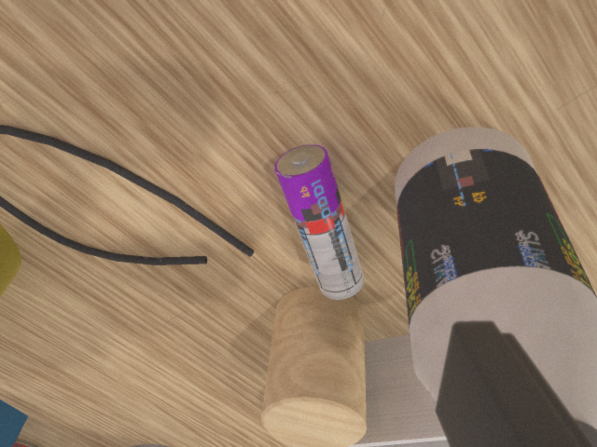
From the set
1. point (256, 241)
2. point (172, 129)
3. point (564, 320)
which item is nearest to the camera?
point (564, 320)

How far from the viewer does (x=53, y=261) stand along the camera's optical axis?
25.5 centimetres

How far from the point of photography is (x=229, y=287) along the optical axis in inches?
10.14

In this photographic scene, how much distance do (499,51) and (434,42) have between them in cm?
2.1

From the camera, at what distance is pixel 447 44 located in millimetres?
168

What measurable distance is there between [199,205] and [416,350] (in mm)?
120

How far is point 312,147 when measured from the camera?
7.62 inches

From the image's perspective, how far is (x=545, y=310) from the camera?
0.407 ft

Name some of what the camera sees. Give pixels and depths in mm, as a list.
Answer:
- bottle (498, 266): 135 mm
- battery (321, 220): 195 mm
- cylinder (316, 372): 213 mm

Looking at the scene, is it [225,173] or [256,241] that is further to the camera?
[256,241]

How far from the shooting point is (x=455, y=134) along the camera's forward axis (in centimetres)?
18.5

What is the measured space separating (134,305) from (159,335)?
0.03 metres

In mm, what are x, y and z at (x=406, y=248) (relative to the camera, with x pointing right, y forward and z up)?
(36, 170, -8)

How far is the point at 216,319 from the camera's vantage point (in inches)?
10.89

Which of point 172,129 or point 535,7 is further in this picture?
point 172,129

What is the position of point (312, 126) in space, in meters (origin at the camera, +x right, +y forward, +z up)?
(0.005, 0.191, 0.037)

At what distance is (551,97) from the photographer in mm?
177

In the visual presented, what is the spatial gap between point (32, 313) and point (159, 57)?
0.633ft
